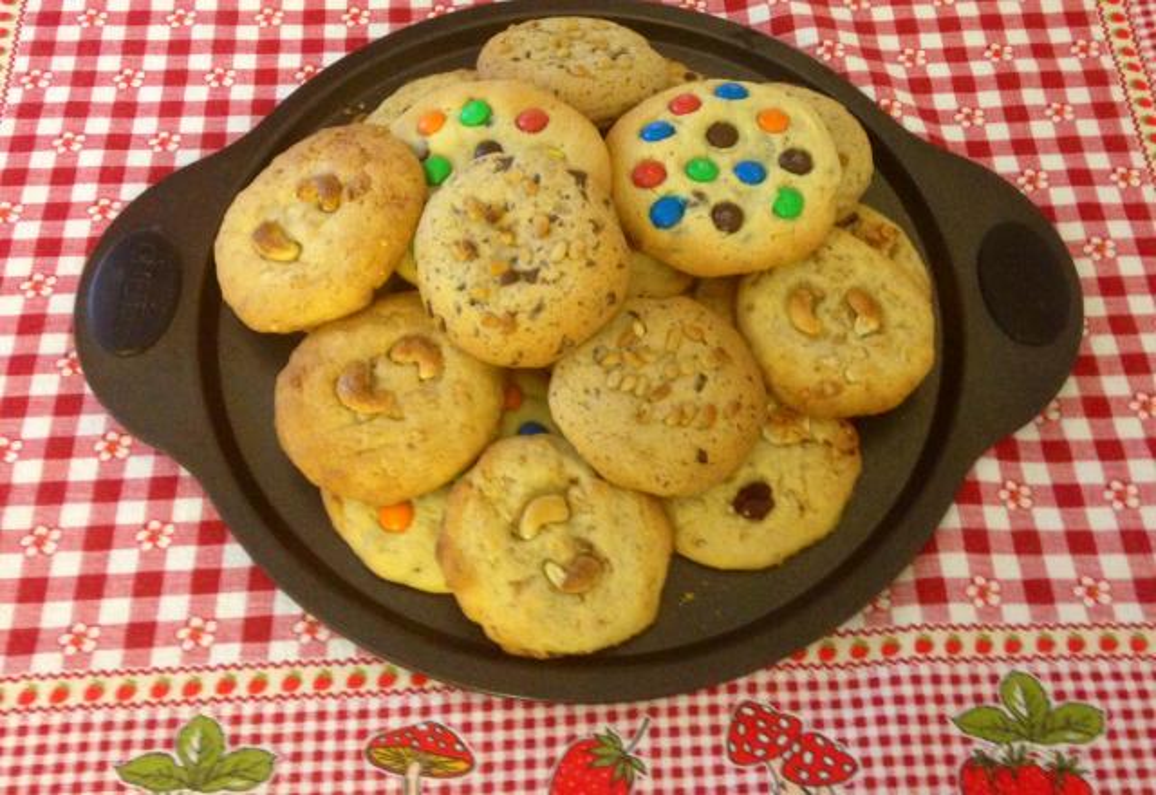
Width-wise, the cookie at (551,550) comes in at 9 cm.
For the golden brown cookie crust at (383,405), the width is 9 cm.
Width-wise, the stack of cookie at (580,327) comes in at 27 cm.
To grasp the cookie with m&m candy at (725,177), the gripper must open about 9 cm.
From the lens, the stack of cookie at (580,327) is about 57 cm away.
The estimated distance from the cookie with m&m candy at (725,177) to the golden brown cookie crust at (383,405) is 16 cm.
